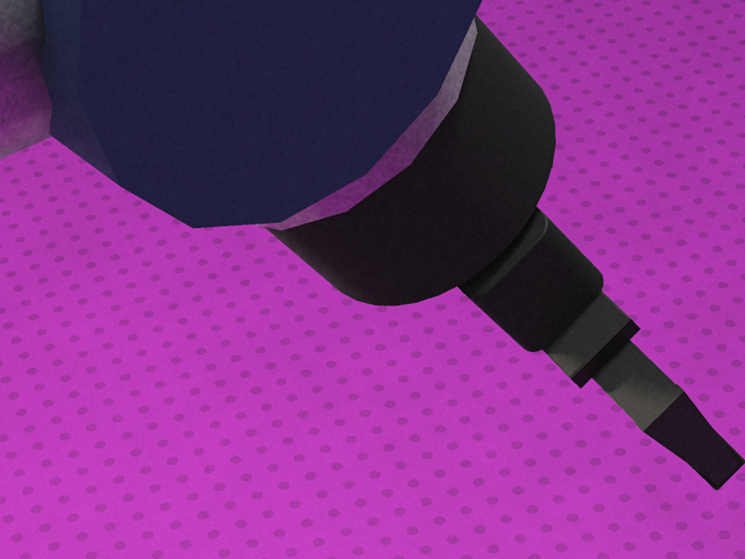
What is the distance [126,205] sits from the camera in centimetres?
124.5

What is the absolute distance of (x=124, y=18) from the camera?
340 millimetres

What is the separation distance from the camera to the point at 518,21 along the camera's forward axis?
4.547 ft

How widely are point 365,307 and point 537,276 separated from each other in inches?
27.51

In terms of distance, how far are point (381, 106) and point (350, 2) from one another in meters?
0.027

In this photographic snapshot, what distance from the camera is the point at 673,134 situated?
1.271 meters

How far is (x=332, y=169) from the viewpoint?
39.3cm

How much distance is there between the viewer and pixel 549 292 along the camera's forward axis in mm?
462

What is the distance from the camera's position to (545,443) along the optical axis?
3.472 feet

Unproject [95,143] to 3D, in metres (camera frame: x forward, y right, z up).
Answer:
(0.351, -0.049, 0.024)

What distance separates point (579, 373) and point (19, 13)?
0.585 ft

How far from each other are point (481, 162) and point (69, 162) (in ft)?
2.880

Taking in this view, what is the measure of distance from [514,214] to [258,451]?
2.080ft

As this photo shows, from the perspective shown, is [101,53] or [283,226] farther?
[283,226]

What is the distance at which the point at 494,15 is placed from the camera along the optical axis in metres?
1.394

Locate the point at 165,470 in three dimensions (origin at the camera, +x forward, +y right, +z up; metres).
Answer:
(1.059, -0.110, -0.101)

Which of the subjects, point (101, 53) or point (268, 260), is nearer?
point (101, 53)

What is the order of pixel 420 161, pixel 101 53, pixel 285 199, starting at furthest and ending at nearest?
1. pixel 420 161
2. pixel 285 199
3. pixel 101 53

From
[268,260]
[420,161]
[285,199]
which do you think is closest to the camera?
[285,199]

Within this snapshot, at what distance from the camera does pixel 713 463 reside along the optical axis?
1.666 ft

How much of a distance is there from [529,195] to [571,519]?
23.06 inches

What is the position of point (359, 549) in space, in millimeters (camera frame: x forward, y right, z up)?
(1007, -6, -136)
